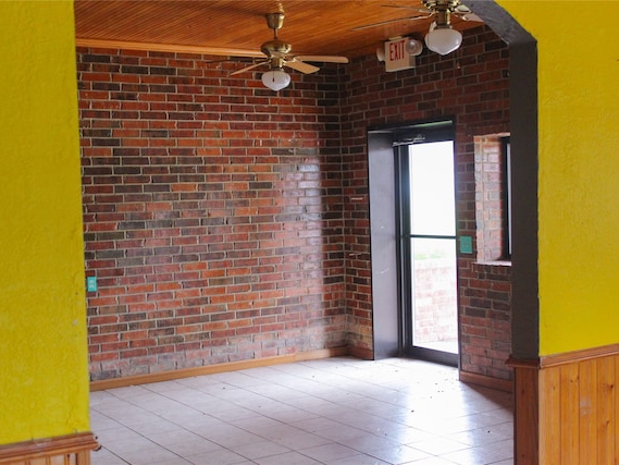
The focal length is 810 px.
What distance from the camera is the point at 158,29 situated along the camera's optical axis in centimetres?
620

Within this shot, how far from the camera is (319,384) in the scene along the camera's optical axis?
6.69 meters

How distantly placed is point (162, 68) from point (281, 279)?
7.13ft

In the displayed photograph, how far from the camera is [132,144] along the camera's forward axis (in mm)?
6759

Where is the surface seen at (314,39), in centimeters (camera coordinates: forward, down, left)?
(674, -159, -4)

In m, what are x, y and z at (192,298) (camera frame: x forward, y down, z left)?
(7.06, 0.58, 1.02)

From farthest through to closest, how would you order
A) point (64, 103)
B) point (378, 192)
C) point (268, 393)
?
point (378, 192) → point (268, 393) → point (64, 103)

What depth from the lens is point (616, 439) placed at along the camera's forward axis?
3.68 meters

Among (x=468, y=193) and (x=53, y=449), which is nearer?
(x=53, y=449)

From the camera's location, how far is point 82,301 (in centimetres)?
233

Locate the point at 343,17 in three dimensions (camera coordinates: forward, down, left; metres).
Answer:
(5.89, -1.55, -0.24)

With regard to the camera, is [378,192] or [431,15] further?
[378,192]

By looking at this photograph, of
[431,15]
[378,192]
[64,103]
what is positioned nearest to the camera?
[64,103]

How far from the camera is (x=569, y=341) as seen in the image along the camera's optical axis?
3498mm

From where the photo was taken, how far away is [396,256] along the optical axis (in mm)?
7704

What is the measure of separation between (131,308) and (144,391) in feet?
2.29

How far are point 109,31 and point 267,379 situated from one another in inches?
122

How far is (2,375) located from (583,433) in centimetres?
249

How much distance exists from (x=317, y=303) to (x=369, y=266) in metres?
0.62

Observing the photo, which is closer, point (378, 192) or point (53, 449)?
point (53, 449)

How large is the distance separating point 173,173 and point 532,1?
419cm

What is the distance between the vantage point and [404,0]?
17.9ft

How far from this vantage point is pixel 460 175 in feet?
21.6
